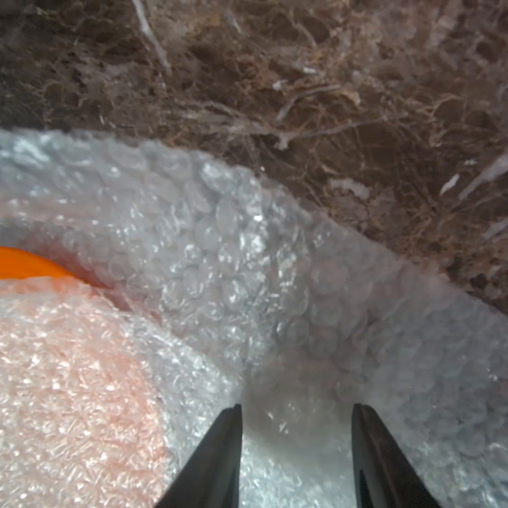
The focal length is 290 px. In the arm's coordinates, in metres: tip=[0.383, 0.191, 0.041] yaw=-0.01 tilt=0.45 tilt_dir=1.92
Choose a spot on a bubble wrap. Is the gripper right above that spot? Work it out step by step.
Bubble wrap: pixel (303, 325)
Where the gripper would land: (303, 387)
Offset right in the image ≈ 0.000 m
Offset up in the image ≈ 0.025 m
Image right, in the arm's axes = (cos(yaw), sin(yaw)) = (cos(-0.01), sin(-0.01)) = (1.000, -0.010)
Image up, in the arm's axes = (-sin(yaw), cos(yaw)) = (0.010, 1.000)
Move = offset right × image right + offset up × image up = 0.000 × (1.000, -0.010) + 0.025 × (0.010, 1.000) = (0.000, 0.025) m
Goal = tip + move = (0.383, 0.191) + (0.000, 0.025) = (0.383, 0.216) m
Length of the move = √(0.000² + 0.025²) = 0.025 m
Lined up (within 0.02 m)? 0.025 ≥ 0.02, so no
